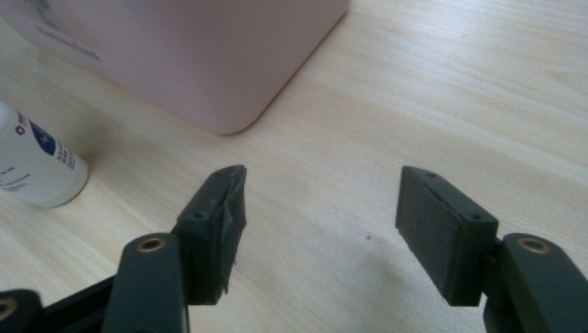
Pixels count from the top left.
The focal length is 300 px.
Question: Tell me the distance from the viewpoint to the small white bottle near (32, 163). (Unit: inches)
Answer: 5.2 in.

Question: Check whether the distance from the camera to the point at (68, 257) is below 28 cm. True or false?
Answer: True.

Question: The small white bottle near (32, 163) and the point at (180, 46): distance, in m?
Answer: 0.086 m.

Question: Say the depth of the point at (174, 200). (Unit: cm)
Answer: 15.0 cm.

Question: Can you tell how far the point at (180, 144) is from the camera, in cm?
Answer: 16.6 cm.

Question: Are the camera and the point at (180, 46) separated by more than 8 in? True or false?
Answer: False.

